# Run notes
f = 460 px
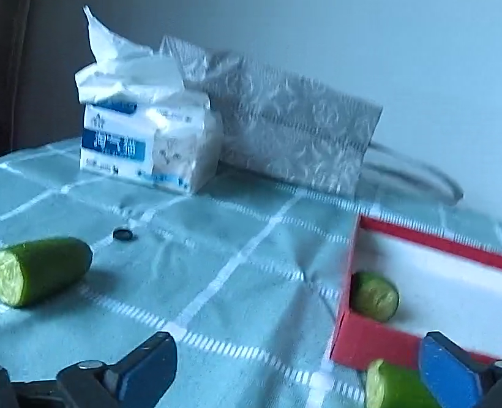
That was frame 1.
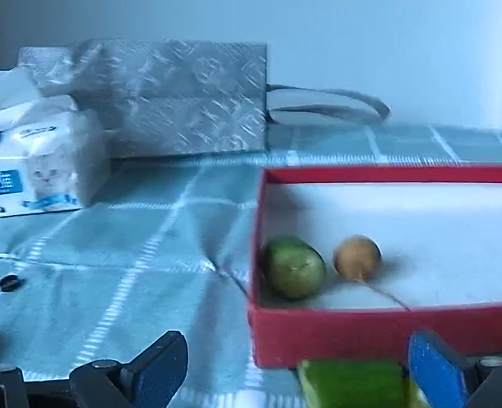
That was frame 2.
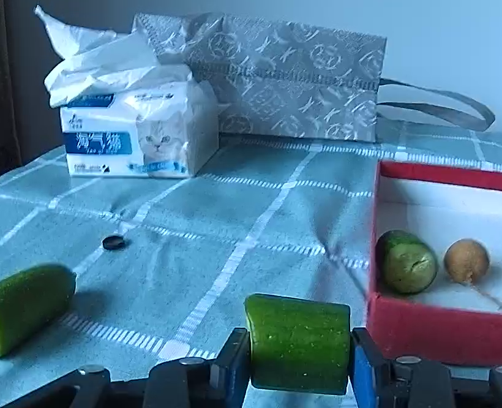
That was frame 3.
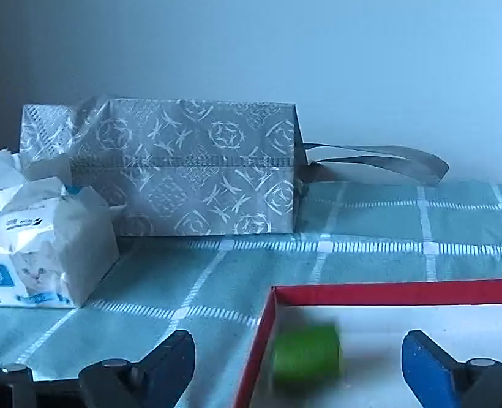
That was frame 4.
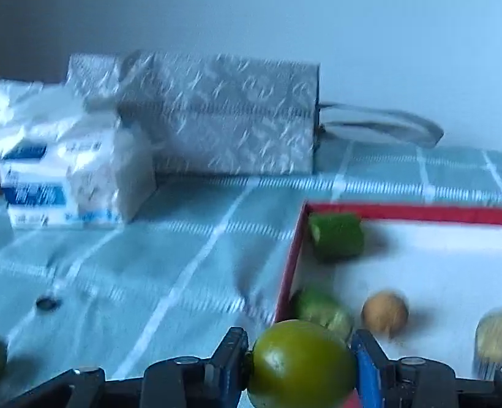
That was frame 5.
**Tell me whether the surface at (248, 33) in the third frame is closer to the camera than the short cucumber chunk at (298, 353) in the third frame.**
no

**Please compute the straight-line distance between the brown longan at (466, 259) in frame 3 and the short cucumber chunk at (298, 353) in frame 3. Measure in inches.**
6.0 in

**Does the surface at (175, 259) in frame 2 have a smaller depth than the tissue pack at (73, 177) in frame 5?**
yes

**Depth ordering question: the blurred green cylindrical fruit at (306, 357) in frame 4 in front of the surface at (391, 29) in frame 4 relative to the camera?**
yes

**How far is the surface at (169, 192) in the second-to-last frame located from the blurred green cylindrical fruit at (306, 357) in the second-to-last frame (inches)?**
9.5 in

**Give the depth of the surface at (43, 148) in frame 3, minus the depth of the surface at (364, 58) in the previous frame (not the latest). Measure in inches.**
14.7 in

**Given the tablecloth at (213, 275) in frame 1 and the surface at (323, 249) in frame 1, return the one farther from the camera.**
the surface at (323, 249) in frame 1

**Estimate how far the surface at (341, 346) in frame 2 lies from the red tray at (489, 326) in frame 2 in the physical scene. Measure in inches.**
2.7 in

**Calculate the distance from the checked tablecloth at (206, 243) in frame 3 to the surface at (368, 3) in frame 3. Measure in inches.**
22.9 in

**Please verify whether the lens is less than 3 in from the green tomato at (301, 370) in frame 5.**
no

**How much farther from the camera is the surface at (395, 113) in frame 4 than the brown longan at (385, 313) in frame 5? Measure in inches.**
16.2 in

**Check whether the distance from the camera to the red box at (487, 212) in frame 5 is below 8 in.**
no

